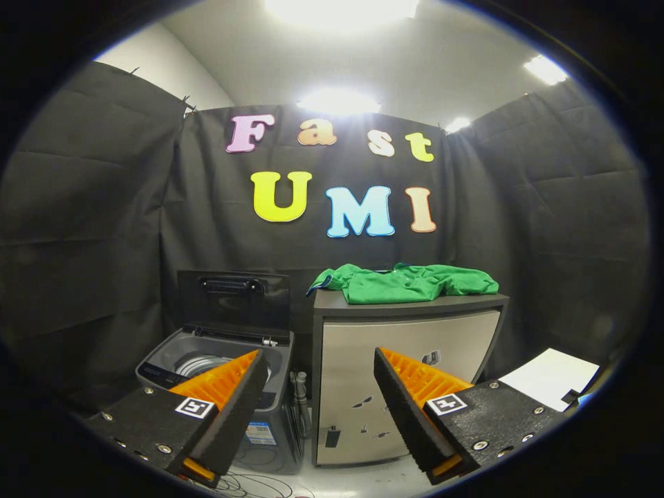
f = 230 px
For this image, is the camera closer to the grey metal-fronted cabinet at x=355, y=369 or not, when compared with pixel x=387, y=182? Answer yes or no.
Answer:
yes
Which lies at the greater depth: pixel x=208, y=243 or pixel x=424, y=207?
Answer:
I think pixel x=424, y=207.
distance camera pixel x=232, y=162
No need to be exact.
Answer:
I'd say 1.07m.
